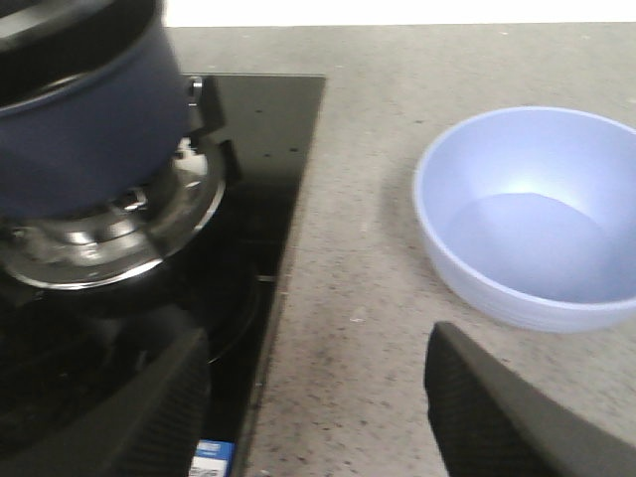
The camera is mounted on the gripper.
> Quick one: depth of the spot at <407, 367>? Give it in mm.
289 millimeters
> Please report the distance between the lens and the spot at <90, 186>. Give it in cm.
28.4 centimeters
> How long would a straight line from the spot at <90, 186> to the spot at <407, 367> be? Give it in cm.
21.3 centimeters
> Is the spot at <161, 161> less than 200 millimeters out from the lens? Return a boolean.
False
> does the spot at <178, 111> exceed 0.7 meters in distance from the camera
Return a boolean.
False
